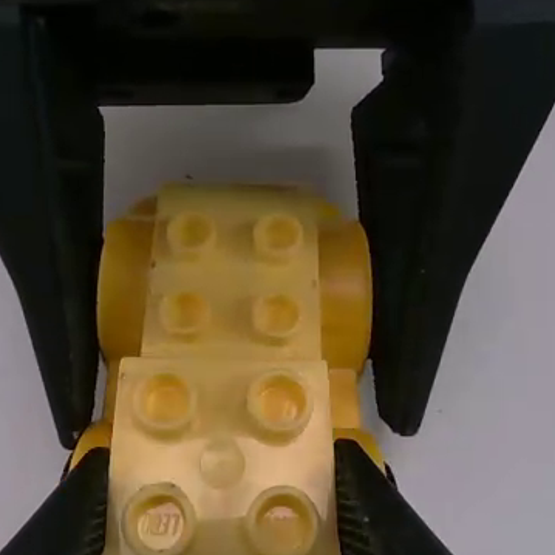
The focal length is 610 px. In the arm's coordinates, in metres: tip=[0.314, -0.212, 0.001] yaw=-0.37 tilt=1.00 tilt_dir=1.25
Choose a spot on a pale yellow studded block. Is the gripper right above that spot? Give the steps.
Pale yellow studded block: at (220, 464)
Where the gripper would land: (221, 479)
Gap right in the picture ≈ 0.001 m
Gap up in the picture ≈ -0.001 m
Picture right, in the arm's axes = (cos(yaw), sin(yaw)) = (cos(-0.37), sin(-0.37)) = (0.932, -0.362)
Picture up, in the arm's axes = (-sin(yaw), cos(yaw)) = (0.362, 0.932)
Move = gap right × picture right + gap up × picture up = 0.001 × (0.932, -0.362) + (-0.001) × (0.362, 0.932) = (0.001, -0.001) m
New position = tip + move = (0.314, -0.212) + (0.001, -0.001) = (0.315, -0.213) m
Distance to move = √(0.001² + (-0.001)²) = 0.001 m
Lined up (within 0.02 m)? 0.001 < 0.02, so yes
